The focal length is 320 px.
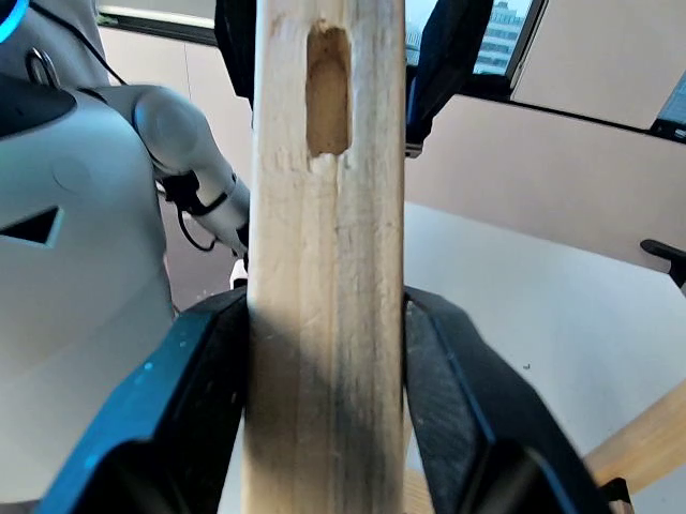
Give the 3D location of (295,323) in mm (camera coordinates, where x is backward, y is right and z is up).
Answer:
(-83, -10, -12)

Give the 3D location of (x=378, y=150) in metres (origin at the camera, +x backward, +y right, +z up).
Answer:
(-0.089, 0.012, 0.034)

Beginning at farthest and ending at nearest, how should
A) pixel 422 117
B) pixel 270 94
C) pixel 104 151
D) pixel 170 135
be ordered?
pixel 170 135
pixel 104 151
pixel 422 117
pixel 270 94

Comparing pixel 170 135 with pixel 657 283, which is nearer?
pixel 170 135

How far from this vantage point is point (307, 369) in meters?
0.081

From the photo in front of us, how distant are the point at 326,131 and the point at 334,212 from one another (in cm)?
2.6

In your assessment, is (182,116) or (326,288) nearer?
(326,288)

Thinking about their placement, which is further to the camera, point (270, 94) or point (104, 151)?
point (104, 151)

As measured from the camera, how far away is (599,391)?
466 millimetres

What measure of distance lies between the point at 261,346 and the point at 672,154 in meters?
1.488

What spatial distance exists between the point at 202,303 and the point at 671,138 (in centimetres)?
149.7

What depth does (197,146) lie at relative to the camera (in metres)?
0.300

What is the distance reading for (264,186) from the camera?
3.50 inches

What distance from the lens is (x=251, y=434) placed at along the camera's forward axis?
0.265 feet

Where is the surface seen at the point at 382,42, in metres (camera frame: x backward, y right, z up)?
(-0.092, 0.014, 0.065)

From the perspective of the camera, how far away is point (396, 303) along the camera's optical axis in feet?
0.272

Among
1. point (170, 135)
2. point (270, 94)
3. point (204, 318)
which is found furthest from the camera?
point (170, 135)

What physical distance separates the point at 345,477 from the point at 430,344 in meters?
0.039

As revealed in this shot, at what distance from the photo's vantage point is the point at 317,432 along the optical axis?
0.080 m

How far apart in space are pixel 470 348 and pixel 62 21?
0.361 meters

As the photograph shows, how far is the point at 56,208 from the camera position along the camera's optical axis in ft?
0.598

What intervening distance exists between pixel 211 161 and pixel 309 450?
310 millimetres

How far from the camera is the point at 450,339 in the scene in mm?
65
